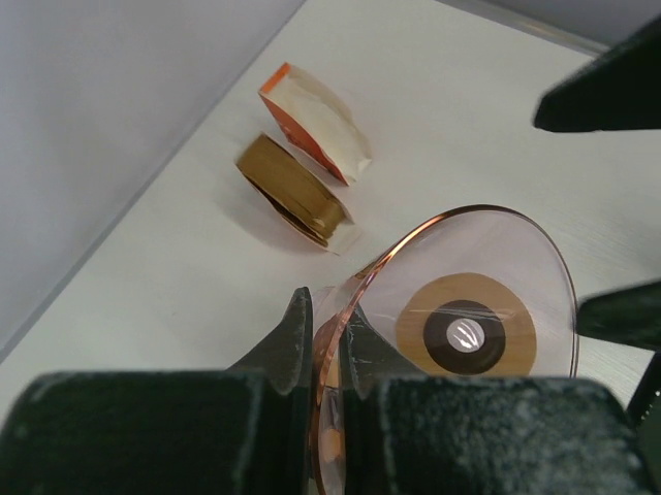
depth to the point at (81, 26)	46 centimetres
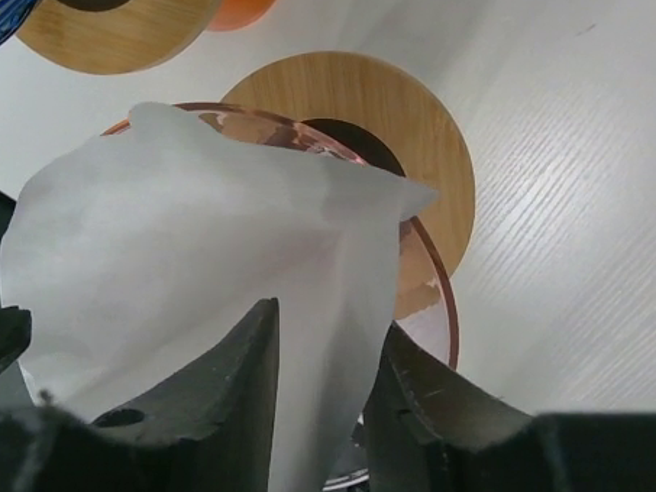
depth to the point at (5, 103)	42 centimetres
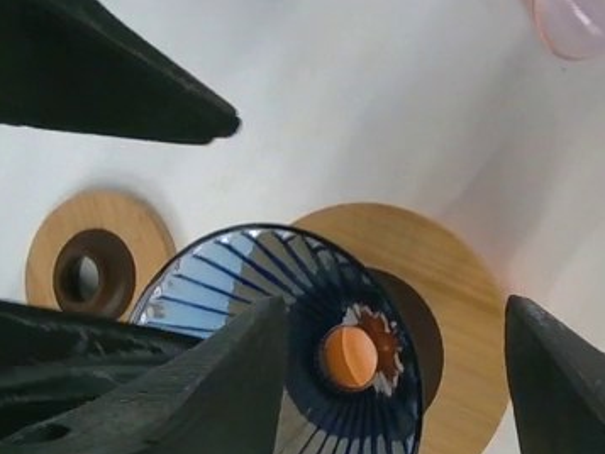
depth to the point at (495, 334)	24 centimetres
